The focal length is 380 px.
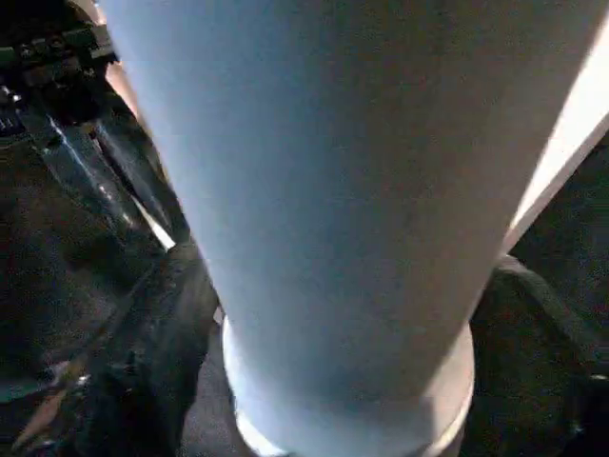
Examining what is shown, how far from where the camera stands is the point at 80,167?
0.603 ft

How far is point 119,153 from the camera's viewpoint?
0.622 feet

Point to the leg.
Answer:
[333,190]
